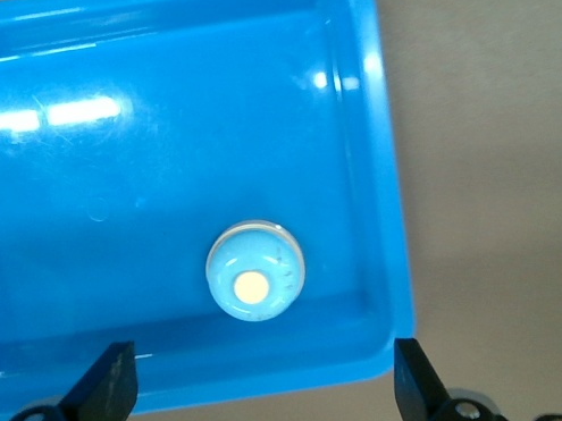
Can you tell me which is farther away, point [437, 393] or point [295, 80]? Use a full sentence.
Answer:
Measured from the camera, the farther of point [437, 393] and point [295, 80] is point [295, 80].
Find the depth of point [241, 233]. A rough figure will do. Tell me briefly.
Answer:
The z-distance from the camera to point [241, 233] is 28 cm.
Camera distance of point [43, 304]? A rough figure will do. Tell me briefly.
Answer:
The camera's distance to point [43, 304] comes out to 31 cm.
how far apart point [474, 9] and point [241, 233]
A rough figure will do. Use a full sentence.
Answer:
Measured point to point, point [474, 9] and point [241, 233] are 21 cm apart.
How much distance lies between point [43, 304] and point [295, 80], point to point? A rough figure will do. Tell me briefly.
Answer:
The 3D distance between point [43, 304] and point [295, 80] comes to 23 cm.
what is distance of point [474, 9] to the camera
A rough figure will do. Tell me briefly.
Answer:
The distance between the lens and point [474, 9] is 28 cm.
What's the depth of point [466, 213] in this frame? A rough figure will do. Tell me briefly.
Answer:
The camera sees point [466, 213] at a depth of 30 cm.
